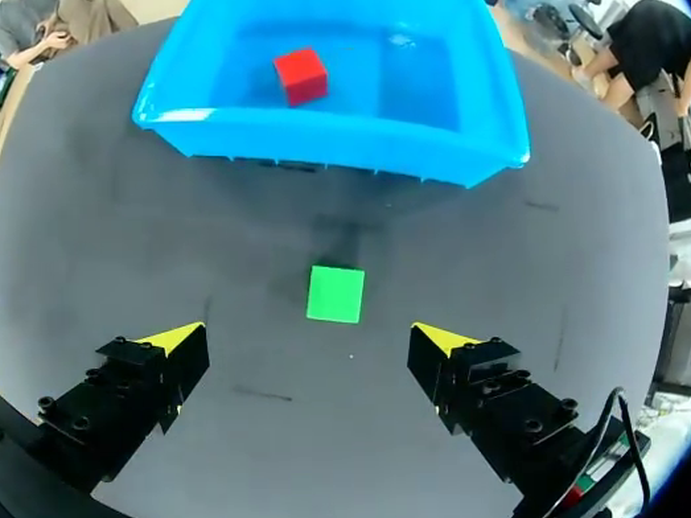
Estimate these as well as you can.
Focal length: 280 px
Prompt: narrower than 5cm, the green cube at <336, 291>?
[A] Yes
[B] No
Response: A

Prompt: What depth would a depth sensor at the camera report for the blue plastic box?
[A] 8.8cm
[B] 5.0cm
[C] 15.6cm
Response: C

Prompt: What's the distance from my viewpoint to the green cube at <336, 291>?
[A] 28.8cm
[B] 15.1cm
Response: B

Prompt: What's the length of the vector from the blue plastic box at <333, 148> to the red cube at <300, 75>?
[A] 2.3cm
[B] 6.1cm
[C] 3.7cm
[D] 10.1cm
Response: B

